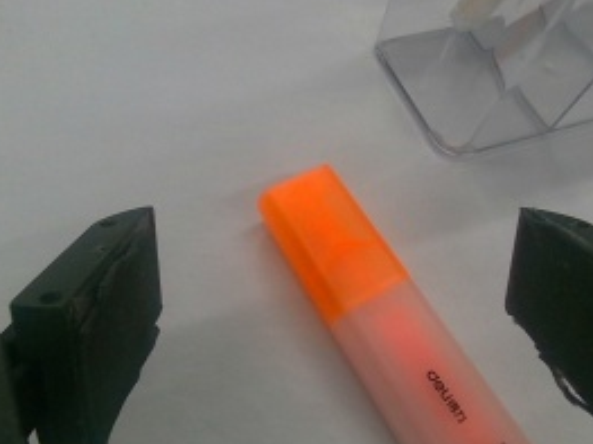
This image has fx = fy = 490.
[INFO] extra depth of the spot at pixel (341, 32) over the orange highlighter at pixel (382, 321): 7.3 cm
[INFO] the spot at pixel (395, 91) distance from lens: 17.7 cm
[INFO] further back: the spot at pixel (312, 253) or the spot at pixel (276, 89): the spot at pixel (276, 89)
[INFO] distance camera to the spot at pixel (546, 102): 15.5 cm
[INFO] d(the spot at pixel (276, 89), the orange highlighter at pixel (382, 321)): 9.3 cm
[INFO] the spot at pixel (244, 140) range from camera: 15.8 cm
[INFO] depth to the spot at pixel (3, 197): 13.7 cm
